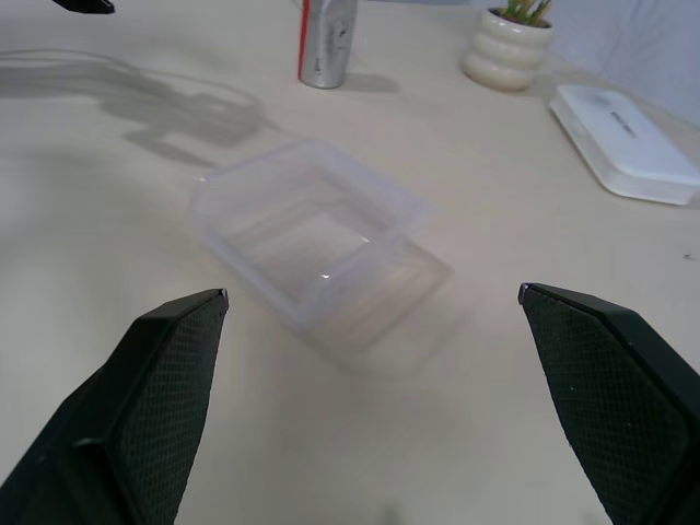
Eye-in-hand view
**Question:** The box @ (x=312, y=246) or the jar @ (x=327, y=41), farther from camera?
**Answer:** I think the jar.

**Question:** If you measured straight from the box @ (x=312, y=246) to the spot at (x=156, y=163) with a ruler, what would you get? Roughly is fine.
**Answer:** The distance is about 14cm.

**Question:** How far from the jar @ (x=327, y=41) is the spot at (x=335, y=83)? Roughly is fine.
**Answer:** Roughly 5cm in a straight line.

